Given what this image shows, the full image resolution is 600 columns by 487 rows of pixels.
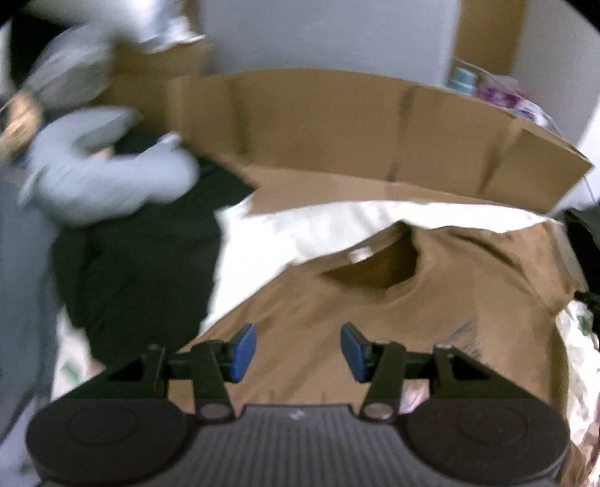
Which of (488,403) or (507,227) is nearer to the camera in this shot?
(488,403)

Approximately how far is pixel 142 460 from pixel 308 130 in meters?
0.51

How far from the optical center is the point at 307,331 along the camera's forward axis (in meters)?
0.35

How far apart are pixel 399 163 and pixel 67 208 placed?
55.6 centimetres

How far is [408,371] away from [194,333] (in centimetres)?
29.4

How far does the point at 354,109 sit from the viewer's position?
1.396 feet

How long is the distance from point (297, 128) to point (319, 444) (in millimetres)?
501

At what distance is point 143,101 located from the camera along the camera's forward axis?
0.38 meters

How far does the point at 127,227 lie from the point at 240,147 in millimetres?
287

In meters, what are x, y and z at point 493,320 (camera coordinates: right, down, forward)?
(0.301, 0.106, 0.351)

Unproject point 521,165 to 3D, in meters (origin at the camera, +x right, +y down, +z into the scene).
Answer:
(0.434, -0.173, 0.399)

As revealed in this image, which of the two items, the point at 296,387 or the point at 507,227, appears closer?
the point at 296,387

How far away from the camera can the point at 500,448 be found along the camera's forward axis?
1.36 inches

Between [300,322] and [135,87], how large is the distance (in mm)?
474

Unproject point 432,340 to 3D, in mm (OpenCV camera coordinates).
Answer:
(184, 123, 345)

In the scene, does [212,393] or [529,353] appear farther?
[529,353]

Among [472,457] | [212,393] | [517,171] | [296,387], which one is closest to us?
[472,457]

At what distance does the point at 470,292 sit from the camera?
380mm

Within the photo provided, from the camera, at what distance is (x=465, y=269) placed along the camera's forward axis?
0.40 meters

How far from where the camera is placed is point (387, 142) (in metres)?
0.46

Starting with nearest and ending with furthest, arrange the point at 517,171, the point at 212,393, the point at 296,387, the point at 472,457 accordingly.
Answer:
the point at 472,457
the point at 212,393
the point at 296,387
the point at 517,171

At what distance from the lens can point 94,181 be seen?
0.28 metres

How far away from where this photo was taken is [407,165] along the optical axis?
0.49 meters
